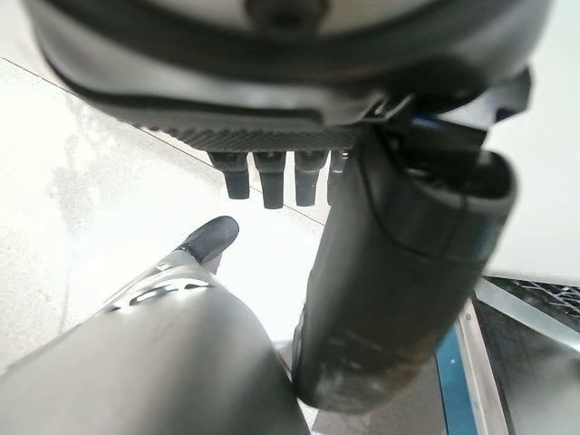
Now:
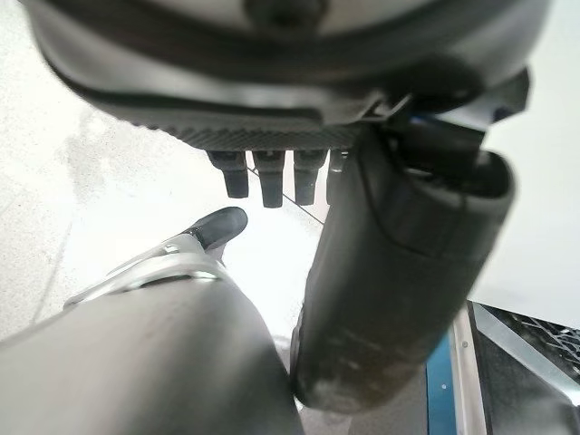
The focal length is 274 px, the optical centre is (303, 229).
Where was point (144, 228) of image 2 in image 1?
[136, 252]
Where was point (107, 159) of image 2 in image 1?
[88, 189]
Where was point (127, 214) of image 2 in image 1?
[117, 240]
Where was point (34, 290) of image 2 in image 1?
[37, 329]
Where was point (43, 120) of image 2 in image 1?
[18, 160]
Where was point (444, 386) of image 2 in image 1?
[453, 361]
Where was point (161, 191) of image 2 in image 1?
[148, 212]
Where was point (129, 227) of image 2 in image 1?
[121, 253]
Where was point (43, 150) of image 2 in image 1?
[23, 190]
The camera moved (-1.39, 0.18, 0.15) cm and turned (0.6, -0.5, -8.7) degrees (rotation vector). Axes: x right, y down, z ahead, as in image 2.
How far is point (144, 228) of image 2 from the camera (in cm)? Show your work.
In image 1: (136, 252)
Lens distortion: small
Corrected for the turn = (136, 252) rotated by (-0.6, 0.5, 8.7) degrees = (137, 230)
Shift in x = 137 − 144 = -7 px, too small to triangulate
Depth ≈ 57.4 cm
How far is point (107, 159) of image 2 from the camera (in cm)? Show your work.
In image 1: (88, 189)
Lens distortion: small
Corrected for the turn = (88, 189) rotated by (-0.6, 0.5, 8.7) degrees = (100, 161)
Shift in x = 100 − 107 = -7 px, too small to triangulate
Depth ≈ 55.3 cm
